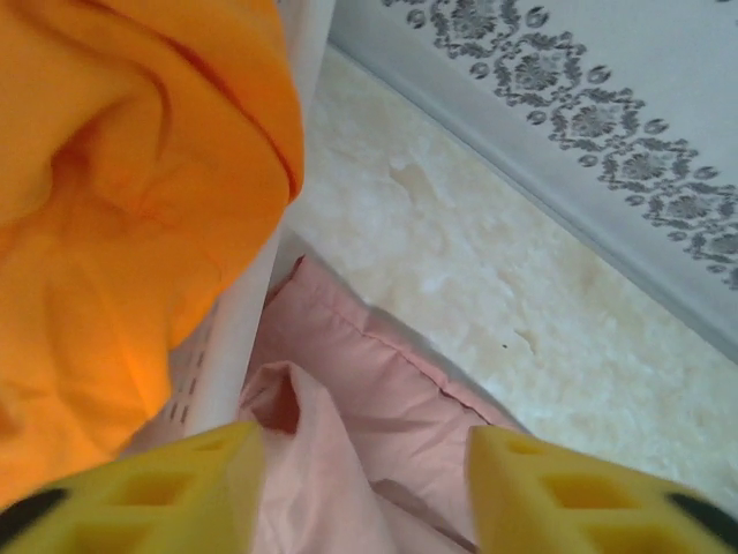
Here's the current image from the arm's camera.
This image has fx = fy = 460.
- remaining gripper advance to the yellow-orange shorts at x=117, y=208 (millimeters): 54
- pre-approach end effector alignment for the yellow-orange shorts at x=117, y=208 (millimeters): left 71, up 34
